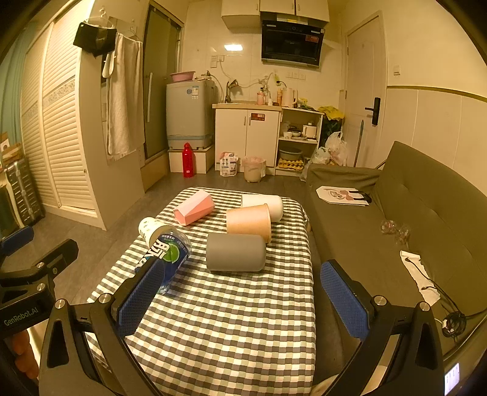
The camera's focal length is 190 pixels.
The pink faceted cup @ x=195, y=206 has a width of 5.9 cm.
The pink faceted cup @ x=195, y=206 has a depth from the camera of 45.0 cm.
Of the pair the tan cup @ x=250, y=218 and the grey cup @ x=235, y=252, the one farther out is the tan cup.
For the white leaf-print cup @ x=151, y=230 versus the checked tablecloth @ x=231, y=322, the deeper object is the white leaf-print cup.
